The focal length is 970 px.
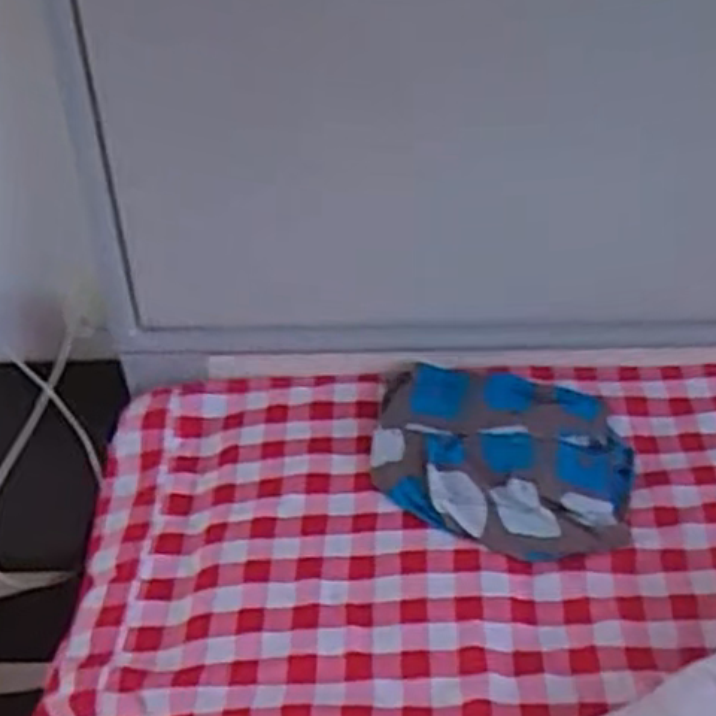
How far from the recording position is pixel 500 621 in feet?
2.704

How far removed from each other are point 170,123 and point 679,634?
75.0cm

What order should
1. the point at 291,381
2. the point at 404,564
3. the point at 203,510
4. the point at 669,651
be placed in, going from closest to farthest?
the point at 669,651 → the point at 404,564 → the point at 203,510 → the point at 291,381

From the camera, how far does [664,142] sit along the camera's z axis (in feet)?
3.679

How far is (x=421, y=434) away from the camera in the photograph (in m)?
0.981

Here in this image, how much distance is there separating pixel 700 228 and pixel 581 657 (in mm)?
644

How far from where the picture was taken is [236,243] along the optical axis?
3.922 ft

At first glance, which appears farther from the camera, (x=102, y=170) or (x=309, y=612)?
(x=102, y=170)

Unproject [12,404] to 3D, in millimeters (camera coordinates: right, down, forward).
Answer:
(-422, 59, 1254)

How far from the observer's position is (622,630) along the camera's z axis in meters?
0.815

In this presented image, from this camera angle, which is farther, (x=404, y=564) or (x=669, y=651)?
(x=404, y=564)

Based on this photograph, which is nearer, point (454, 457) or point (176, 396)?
point (454, 457)

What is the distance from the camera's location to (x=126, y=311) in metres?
1.150

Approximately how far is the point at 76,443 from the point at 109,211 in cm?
26.1

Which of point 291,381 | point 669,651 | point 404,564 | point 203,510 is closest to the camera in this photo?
point 669,651

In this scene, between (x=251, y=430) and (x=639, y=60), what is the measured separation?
571 millimetres

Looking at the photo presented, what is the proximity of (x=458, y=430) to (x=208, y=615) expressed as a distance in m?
0.296

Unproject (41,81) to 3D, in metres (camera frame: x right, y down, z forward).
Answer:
(-0.329, -0.290, 1.071)

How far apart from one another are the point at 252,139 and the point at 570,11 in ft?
1.203

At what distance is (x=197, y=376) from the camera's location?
1.100m

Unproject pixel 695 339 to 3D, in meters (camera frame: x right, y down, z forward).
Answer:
(0.374, -0.021, 1.039)

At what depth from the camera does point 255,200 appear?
1155 millimetres

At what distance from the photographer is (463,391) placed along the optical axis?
3.268ft
